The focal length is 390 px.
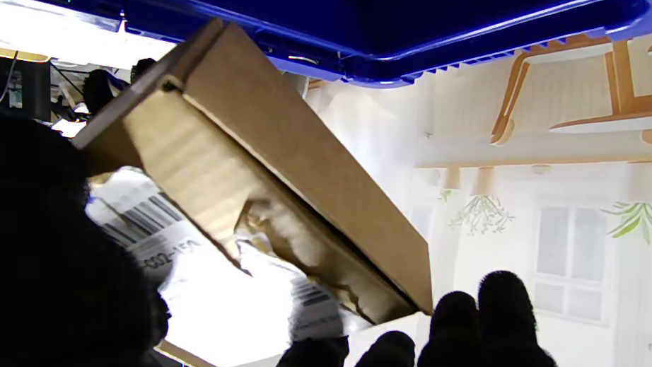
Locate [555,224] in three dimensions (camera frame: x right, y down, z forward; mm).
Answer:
(325, 58, 526)

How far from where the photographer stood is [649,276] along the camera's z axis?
1.453ft

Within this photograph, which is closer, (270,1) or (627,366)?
(270,1)

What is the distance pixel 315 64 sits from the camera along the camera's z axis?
0.260m

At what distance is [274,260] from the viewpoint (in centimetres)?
11.3

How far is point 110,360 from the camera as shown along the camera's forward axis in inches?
2.21

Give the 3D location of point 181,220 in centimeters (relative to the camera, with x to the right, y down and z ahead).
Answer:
(-3.9, 1.0, 10.7)

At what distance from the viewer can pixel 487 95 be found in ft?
2.142

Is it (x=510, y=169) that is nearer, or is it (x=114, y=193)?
(x=114, y=193)

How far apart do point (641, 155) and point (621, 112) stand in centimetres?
6.8

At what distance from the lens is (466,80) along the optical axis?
0.677 m

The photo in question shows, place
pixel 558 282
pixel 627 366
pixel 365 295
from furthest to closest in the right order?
1. pixel 558 282
2. pixel 627 366
3. pixel 365 295

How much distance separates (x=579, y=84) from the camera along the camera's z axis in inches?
21.98

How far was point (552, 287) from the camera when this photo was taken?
51.0 centimetres

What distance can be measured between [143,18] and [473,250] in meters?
0.548

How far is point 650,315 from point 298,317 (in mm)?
511

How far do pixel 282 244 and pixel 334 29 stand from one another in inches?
7.48

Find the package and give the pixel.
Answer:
[300,186]
